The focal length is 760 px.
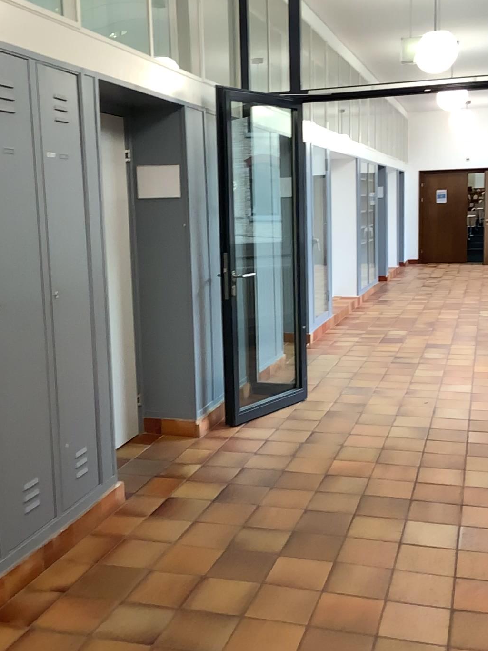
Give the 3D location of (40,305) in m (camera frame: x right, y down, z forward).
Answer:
(-0.87, -0.09, 3.26)

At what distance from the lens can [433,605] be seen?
289cm

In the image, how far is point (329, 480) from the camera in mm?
4176

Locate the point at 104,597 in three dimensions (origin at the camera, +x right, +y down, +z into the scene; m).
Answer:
(-0.54, 1.06, 3.02)

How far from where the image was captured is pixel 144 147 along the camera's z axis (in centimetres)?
476

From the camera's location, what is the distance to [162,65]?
433 centimetres

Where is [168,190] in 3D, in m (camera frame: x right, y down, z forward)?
(-0.49, -0.87, 4.90)

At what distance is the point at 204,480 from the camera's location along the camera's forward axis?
424 cm

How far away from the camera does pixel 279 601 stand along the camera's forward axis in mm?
2947

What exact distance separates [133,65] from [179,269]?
1.43m

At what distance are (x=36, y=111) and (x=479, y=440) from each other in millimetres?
3240

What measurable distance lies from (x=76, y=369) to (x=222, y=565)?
1.12 m

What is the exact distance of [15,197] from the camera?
305 centimetres

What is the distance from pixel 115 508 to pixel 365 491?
1289 millimetres

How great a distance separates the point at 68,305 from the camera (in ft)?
11.5

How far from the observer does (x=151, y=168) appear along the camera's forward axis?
482cm
